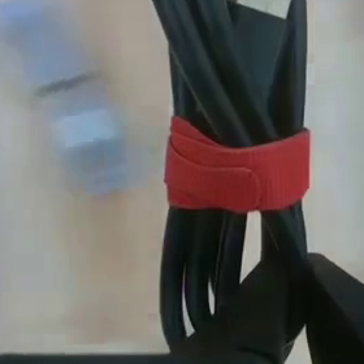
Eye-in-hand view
What distance is there between the surface at [358, 276] and the surface at [48, 199]? 0.190 m
Distance of the surface at [34, 289] relative to the red strap seen at [236, 164]? 0.181 m
Is distance camera to the surface at [48, 199] smaller than 0.098 m? Reply YES or NO. NO
Estimate the distance from the camera to the surface at [84, 10]. 0.241 m
Depth-wise, which is further back, the red strap seen at [236, 164] or the surface at [358, 276]? the surface at [358, 276]
From where the camera is, is the surface at [330, 284] the more distant one compared to the surface at [19, 251]? Reply YES or NO. NO
How far is the surface at [34, 289] from where the picture was taken? 0.237 m
